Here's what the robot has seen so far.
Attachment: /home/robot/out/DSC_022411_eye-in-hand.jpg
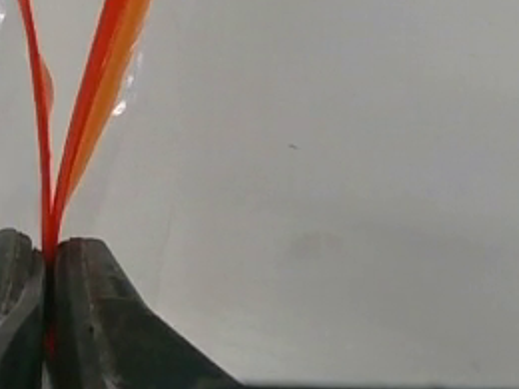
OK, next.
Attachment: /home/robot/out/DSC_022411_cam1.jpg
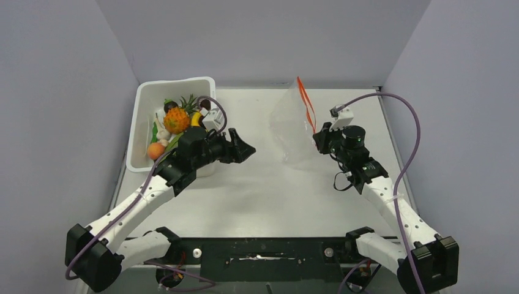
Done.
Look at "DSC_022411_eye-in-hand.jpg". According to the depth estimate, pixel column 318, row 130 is 37 centimetres from the camera.
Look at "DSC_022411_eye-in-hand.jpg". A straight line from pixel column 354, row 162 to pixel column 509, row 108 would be 7 centimetres long.
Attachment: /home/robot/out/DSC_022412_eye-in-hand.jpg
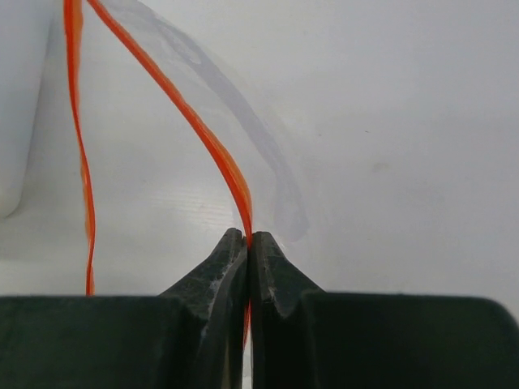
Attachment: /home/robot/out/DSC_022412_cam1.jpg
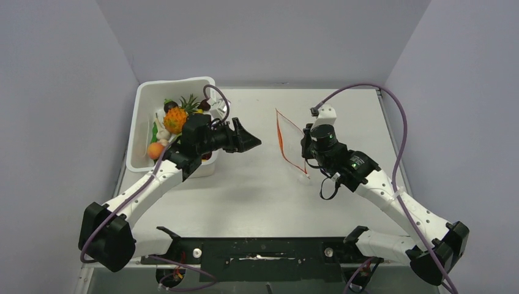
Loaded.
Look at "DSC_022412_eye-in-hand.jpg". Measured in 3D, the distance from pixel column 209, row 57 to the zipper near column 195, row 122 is 9 centimetres.
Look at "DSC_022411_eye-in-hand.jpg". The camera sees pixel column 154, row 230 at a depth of 36 centimetres.
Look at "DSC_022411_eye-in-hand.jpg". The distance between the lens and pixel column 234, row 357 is 35 centimetres.
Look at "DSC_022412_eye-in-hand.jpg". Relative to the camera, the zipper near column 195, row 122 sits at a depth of 42 centimetres.
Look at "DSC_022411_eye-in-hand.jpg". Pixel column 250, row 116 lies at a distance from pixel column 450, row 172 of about 8 centimetres.
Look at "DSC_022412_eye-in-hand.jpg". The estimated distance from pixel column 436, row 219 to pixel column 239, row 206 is 21 centimetres.
